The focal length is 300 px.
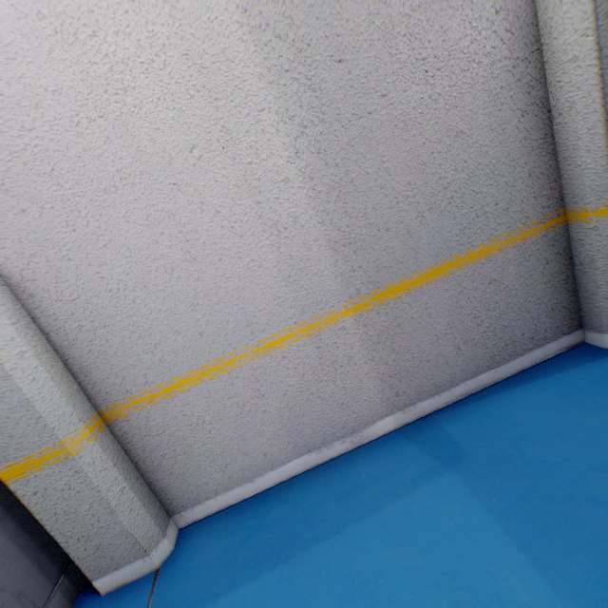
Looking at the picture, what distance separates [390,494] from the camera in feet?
6.15

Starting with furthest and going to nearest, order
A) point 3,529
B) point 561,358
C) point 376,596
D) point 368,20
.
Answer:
point 561,358, point 3,529, point 368,20, point 376,596

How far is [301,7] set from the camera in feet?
5.32

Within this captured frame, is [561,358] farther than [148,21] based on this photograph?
Yes

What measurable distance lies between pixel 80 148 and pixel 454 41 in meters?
2.19

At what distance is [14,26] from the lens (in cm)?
146

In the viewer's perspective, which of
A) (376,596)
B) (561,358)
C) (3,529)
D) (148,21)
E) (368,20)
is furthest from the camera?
(561,358)

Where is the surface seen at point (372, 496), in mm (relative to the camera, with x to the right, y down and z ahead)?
(432, 1207, 1907)

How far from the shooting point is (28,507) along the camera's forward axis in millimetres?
1786

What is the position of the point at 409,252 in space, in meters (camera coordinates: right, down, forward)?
(0.71, -0.35, 2.03)

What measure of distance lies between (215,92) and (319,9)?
2.36 ft

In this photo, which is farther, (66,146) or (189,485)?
(189,485)

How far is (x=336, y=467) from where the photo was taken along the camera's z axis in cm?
221

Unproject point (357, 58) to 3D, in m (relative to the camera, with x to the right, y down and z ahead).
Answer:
(0.30, -1.39, 1.72)

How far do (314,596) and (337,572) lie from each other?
0.15m

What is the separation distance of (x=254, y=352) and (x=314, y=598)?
131cm

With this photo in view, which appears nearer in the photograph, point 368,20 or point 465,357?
point 368,20

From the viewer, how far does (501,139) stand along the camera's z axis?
1.95 metres

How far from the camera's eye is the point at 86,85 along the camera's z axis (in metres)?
1.56

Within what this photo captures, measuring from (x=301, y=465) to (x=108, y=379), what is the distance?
146 centimetres

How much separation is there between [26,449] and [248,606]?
1.49 m

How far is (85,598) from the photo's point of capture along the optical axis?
2023 millimetres

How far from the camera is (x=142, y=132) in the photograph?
1.64 meters
